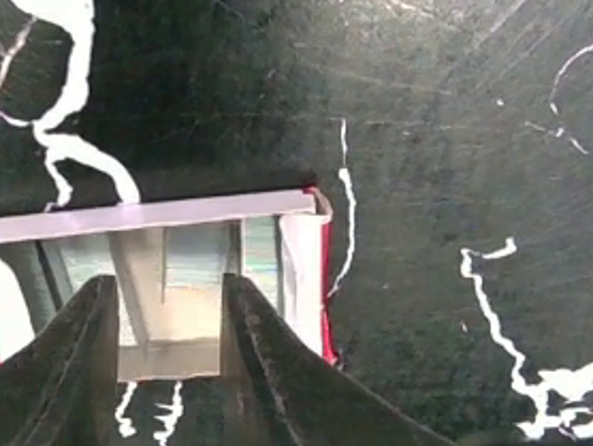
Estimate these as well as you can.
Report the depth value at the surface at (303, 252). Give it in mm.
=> roughly 157mm
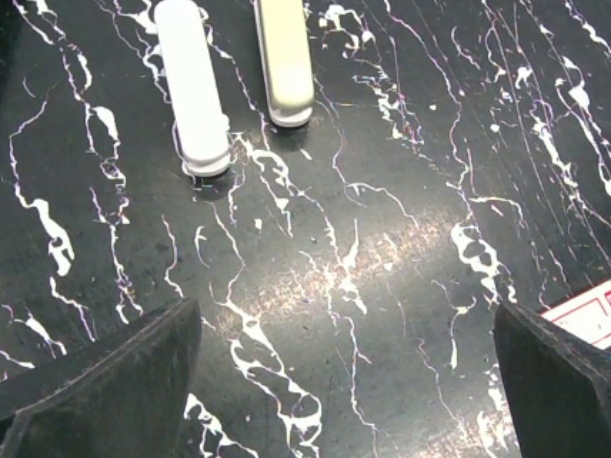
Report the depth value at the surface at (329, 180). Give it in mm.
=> roughly 386mm
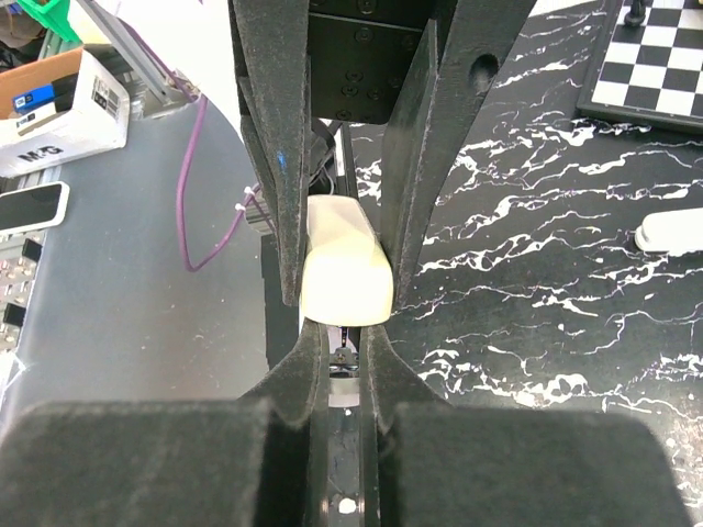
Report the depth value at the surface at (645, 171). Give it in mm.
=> roughly 505mm
